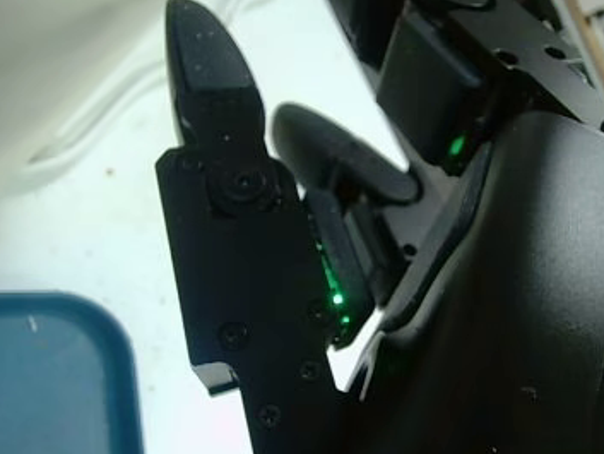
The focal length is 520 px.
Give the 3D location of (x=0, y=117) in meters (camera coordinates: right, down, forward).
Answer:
(-0.080, -0.029, 0.148)

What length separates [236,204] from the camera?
0.084 metres

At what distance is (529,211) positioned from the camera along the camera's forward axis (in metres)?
0.068

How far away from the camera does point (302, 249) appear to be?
0.266 feet

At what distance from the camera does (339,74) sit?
51.6cm

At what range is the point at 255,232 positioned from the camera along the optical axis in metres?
0.082

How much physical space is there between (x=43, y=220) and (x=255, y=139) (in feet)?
0.639

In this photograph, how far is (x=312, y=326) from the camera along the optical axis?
76 millimetres

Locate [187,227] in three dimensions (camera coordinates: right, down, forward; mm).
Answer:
(-17, 0, 82)

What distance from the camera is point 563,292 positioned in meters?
0.064

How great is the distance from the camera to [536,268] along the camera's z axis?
6.5 centimetres

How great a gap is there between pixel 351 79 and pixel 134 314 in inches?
14.11

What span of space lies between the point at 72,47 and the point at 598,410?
0.134m

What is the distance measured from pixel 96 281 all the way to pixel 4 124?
119mm

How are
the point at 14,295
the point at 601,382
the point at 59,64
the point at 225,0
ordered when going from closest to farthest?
the point at 601,382, the point at 59,64, the point at 14,295, the point at 225,0

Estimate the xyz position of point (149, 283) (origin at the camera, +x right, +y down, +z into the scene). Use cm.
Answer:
(-7.8, 2.9, 27.9)

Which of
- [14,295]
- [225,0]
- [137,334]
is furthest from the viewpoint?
[225,0]

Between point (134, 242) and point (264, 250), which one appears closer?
point (264, 250)

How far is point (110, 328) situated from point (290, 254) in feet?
0.613

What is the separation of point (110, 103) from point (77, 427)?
0.169 metres

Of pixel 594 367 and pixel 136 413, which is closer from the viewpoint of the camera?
pixel 594 367

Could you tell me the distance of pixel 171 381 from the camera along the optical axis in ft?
0.874

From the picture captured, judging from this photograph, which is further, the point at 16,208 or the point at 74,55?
the point at 16,208
